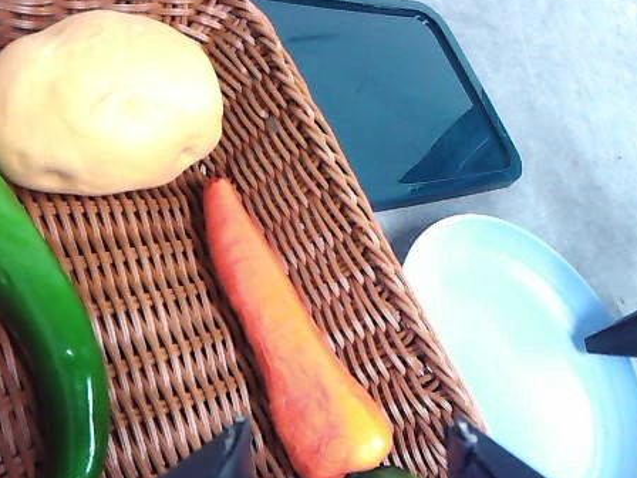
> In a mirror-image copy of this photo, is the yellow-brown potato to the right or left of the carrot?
right
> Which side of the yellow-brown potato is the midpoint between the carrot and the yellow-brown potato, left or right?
right
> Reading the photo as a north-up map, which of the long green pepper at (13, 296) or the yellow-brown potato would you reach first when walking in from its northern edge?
the yellow-brown potato
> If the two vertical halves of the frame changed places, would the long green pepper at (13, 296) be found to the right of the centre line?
yes
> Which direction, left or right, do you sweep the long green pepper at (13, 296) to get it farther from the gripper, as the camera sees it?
left
